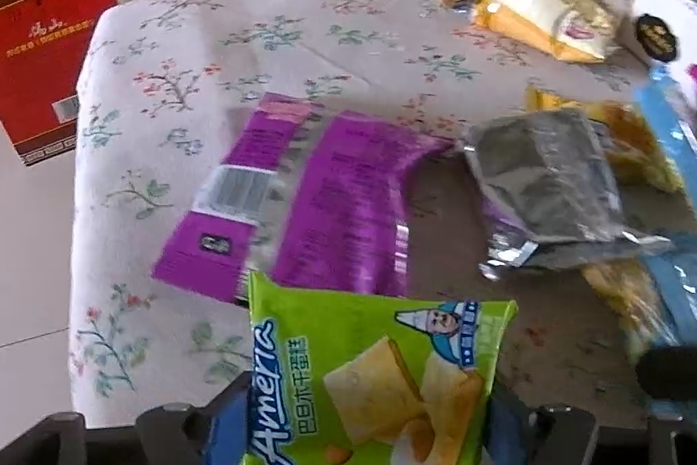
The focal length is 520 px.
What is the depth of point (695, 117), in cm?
21.4
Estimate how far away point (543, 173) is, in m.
0.19
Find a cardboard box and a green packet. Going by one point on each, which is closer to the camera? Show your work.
Cardboard box: at (27, 4), depth ≈ 42.0 cm
Green packet: at (369, 394), depth ≈ 12.9 cm
Compare the depths: 12.9 < 42.0
Closer: green packet
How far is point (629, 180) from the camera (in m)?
0.23
